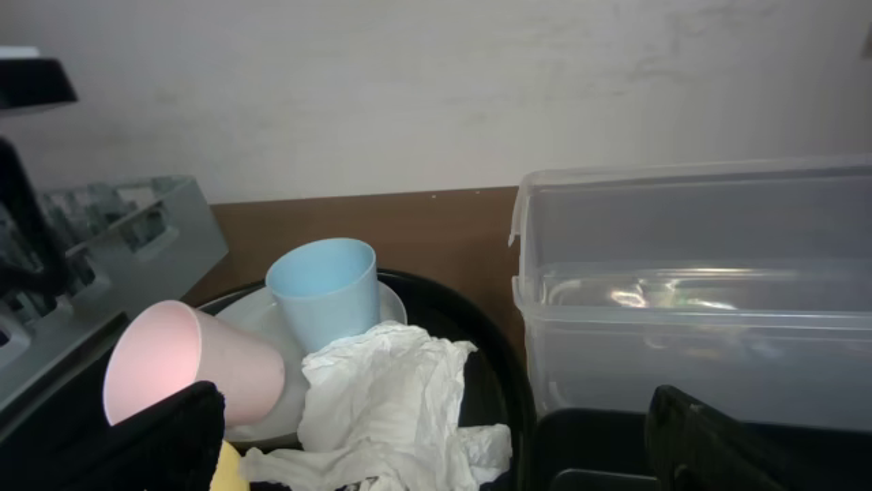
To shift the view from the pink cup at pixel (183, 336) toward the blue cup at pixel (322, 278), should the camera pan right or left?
Right.
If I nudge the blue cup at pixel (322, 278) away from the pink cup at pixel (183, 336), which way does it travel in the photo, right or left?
Right.
